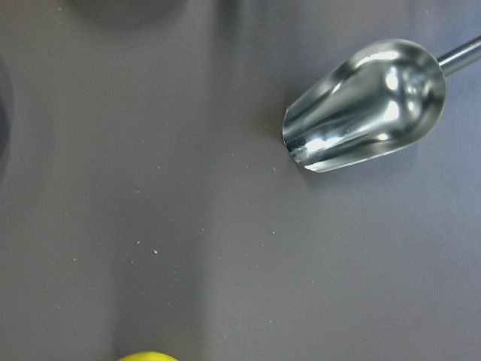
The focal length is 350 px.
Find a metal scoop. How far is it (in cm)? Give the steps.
Position in the image: (381, 101)
Opposite edges: (360, 50), (412, 143)
Apparent size = √((412 - 360)² + (143 - 50)²) = 107 px
Actual size ≈ 9.8 cm
Distance = focal length · actual size / apparent size = 350 · 9.8 / 107 = 32.1 cm
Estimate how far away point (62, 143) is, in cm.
34.6
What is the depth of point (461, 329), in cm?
34.3
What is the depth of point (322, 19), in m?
0.356
